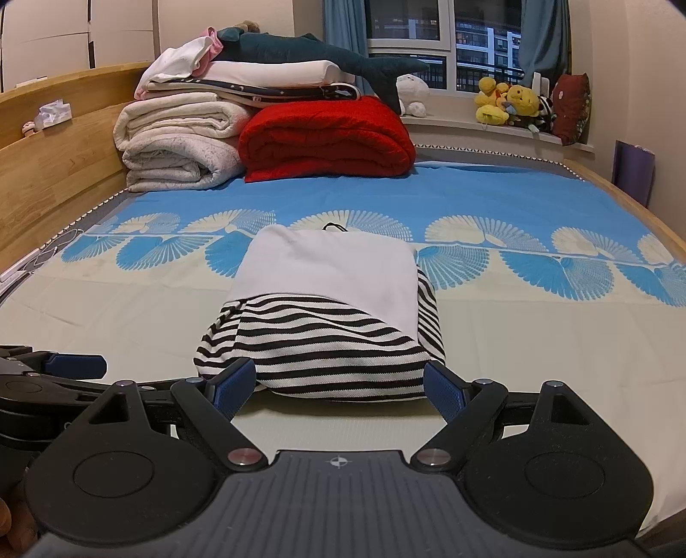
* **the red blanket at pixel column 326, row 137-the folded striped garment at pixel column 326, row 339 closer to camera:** the folded striped garment
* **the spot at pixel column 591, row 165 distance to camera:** 114.8 cm
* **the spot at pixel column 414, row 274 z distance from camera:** 40.0 cm
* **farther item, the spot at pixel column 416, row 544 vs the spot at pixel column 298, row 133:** the spot at pixel column 298, row 133
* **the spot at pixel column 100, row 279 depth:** 58.1 cm
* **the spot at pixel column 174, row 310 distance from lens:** 47.6 cm
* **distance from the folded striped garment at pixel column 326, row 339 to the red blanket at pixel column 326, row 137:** 79.8 cm
